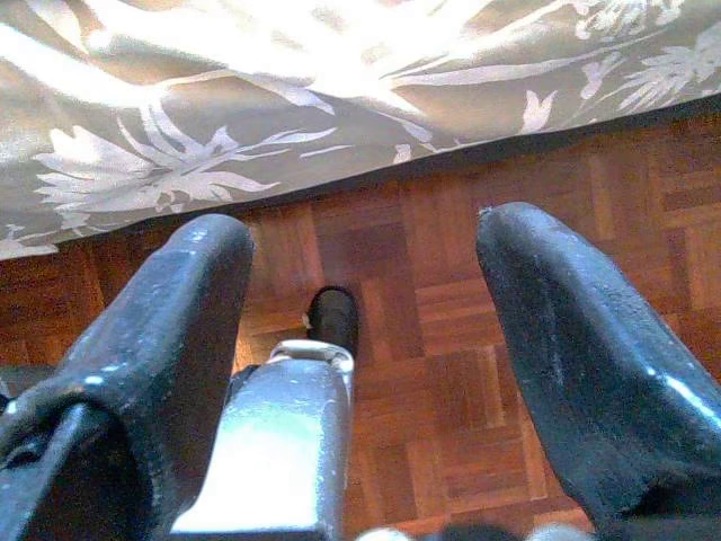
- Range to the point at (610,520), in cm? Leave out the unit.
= 6.1
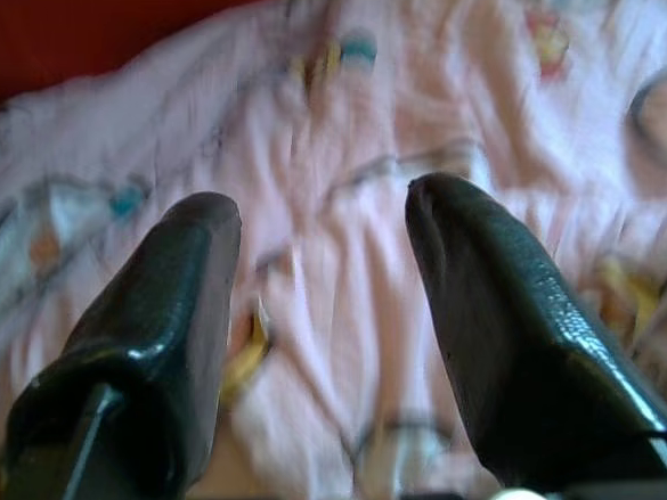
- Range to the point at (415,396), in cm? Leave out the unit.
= 26.5
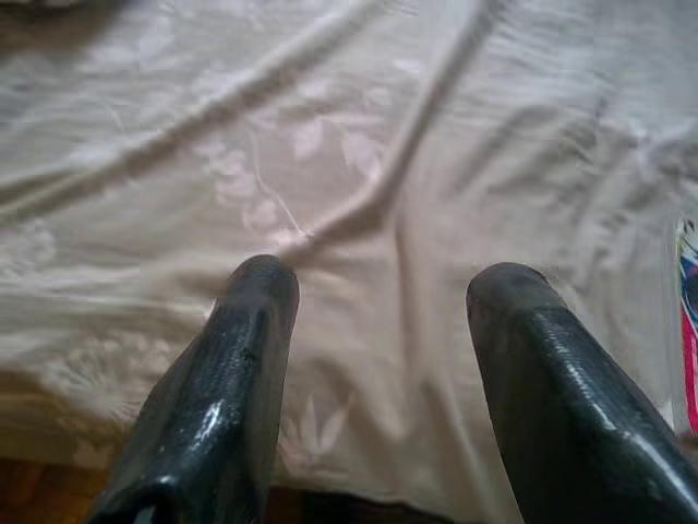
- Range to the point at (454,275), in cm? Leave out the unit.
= 29.6
